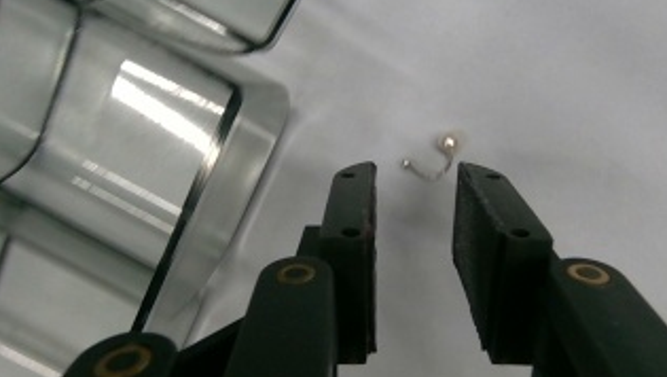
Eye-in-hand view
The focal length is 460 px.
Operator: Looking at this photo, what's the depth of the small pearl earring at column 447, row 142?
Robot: about 11.7 cm
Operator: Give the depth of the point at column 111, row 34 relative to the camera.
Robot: about 12.7 cm
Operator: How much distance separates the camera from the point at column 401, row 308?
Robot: about 13.0 cm
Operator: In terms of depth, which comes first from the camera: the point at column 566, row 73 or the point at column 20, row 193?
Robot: the point at column 566, row 73
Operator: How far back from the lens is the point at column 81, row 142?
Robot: about 13.5 cm
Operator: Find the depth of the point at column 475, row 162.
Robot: about 11.8 cm
